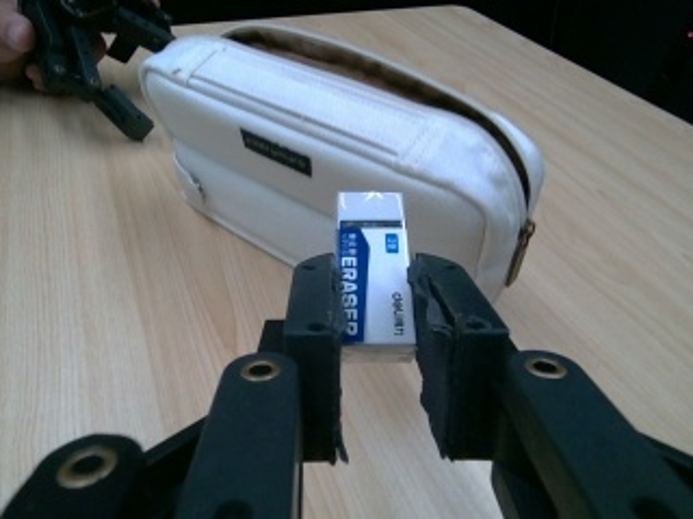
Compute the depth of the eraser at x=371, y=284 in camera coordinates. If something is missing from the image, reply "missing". 10.5 cm.
